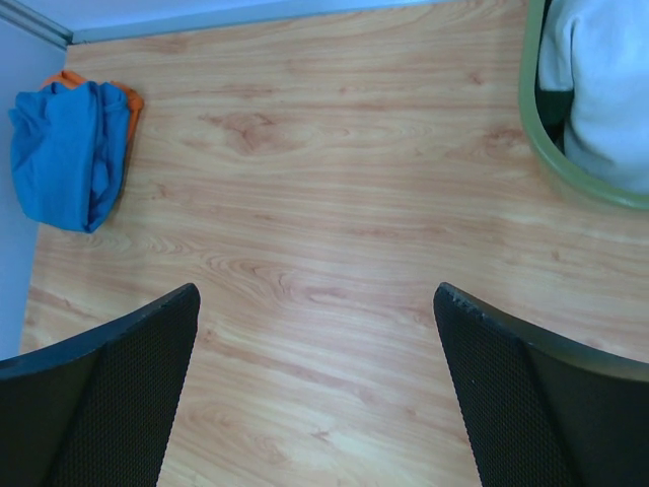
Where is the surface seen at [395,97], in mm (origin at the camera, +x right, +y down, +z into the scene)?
(85, -161, 440)

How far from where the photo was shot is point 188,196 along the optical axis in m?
0.56

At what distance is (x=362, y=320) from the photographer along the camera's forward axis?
438mm

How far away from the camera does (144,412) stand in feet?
0.34

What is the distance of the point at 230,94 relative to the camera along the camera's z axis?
21.21 inches

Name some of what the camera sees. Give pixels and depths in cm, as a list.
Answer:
- olive-green tub [537,132]: 22.6 cm
- orange t-shirt [132,100]: 58.9 cm

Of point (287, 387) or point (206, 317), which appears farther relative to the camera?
point (206, 317)

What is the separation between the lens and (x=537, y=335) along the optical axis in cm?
9.4

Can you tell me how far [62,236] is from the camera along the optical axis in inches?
26.43

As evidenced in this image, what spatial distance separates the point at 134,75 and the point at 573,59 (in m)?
0.61

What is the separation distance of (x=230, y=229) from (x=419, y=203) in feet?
0.81

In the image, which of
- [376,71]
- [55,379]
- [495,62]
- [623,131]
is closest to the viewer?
[55,379]

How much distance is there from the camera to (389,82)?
1.458ft

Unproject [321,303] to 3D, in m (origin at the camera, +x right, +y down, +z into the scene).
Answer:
(0.002, 0.072, 0.459)

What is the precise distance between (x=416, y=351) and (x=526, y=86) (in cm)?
27.5

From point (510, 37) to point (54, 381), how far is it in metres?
0.47

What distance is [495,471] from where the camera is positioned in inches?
3.97

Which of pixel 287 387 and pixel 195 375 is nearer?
pixel 287 387
